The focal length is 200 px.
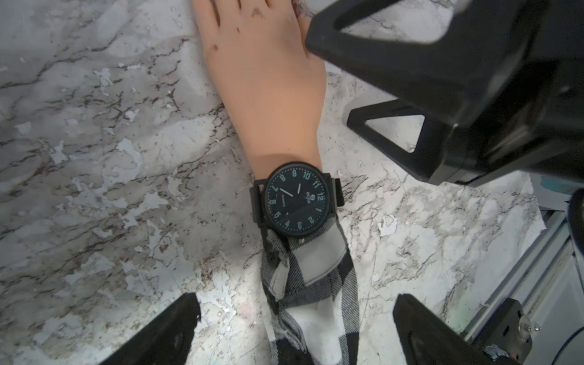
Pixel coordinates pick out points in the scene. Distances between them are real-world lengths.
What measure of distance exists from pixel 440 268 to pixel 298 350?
0.204m

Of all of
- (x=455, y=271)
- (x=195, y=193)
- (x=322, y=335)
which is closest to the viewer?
(x=322, y=335)

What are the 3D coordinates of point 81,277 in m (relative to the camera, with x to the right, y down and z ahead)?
(-0.126, 0.051, 0.121)

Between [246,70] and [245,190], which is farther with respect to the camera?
[245,190]

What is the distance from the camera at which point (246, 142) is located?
13.5cm

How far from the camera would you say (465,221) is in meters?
0.264

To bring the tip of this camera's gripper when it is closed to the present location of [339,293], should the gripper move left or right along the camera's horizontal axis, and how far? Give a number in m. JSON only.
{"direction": "right", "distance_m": 0.028}

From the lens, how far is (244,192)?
0.524ft

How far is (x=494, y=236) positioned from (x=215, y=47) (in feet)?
1.304

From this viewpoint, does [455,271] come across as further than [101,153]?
Yes

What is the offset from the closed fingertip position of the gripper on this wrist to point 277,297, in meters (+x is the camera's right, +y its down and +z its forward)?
(-0.010, 0.009, 0.022)

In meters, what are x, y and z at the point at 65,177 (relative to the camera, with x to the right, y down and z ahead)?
(-0.135, -0.005, 0.121)

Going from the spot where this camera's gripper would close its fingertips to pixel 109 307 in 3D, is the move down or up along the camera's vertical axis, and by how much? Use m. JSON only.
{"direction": "down", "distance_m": 0.019}

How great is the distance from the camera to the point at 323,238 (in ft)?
0.399

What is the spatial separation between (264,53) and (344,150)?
10.6 cm

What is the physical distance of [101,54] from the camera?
130 millimetres

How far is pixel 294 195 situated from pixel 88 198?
0.126 m

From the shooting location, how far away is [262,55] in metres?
0.131

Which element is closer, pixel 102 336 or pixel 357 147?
pixel 102 336

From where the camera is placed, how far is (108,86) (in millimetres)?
131

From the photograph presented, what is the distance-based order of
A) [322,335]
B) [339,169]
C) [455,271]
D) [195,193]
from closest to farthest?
[322,335] → [195,193] → [339,169] → [455,271]

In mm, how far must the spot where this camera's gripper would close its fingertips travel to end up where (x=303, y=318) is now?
35

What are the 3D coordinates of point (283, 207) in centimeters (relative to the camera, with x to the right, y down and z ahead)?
(-0.6, 1.2, 11.5)

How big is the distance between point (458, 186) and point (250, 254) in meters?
0.270

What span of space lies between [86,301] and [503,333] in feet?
1.376

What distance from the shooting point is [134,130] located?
135mm

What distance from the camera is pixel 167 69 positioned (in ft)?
0.472
